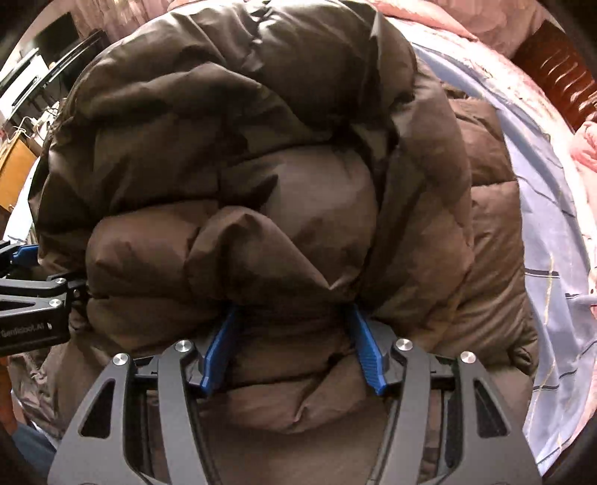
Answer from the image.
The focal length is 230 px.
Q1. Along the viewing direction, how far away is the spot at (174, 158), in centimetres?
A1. Approximately 7 cm.

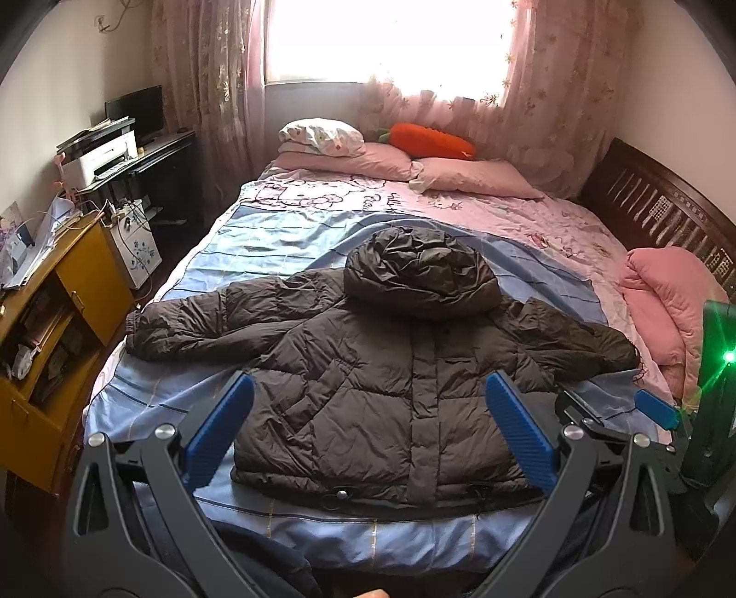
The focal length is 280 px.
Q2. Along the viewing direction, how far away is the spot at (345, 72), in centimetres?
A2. Approximately 126 cm.

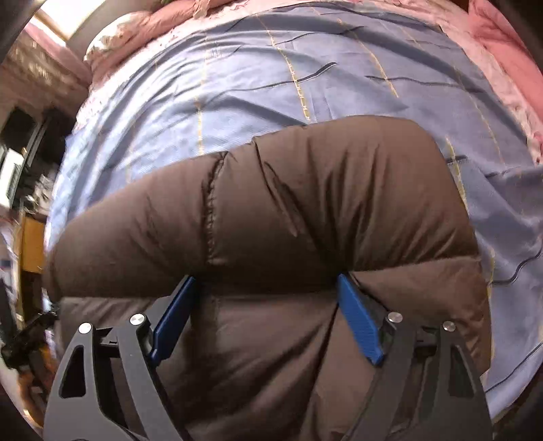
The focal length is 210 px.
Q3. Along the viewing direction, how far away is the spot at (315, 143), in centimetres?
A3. Approximately 10 cm.

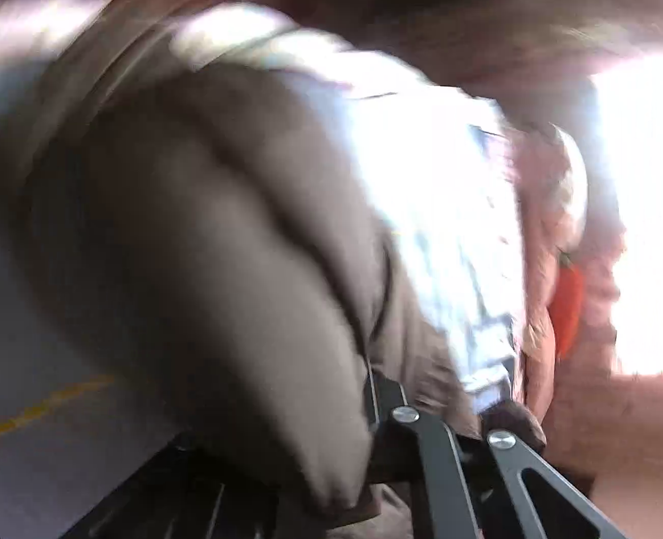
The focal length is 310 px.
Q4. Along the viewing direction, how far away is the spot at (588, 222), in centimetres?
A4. Approximately 99 cm.

